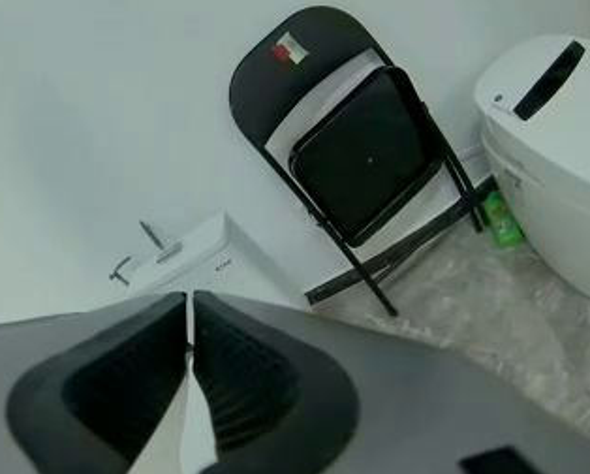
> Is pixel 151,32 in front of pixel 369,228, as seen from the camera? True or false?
True.
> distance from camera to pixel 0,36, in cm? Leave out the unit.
43.1
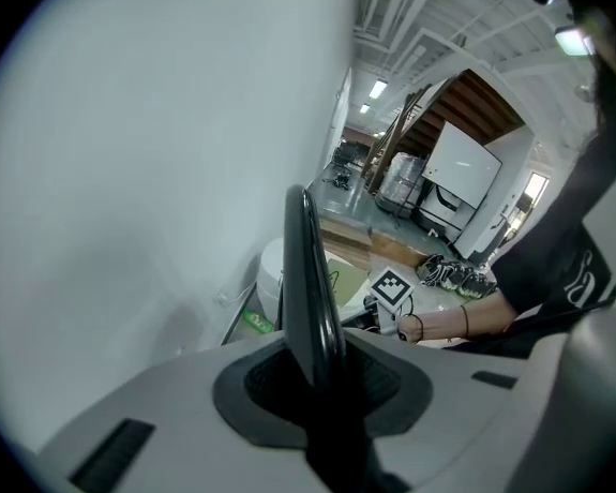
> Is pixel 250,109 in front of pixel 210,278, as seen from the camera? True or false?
True.
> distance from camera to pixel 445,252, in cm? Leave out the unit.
215.1
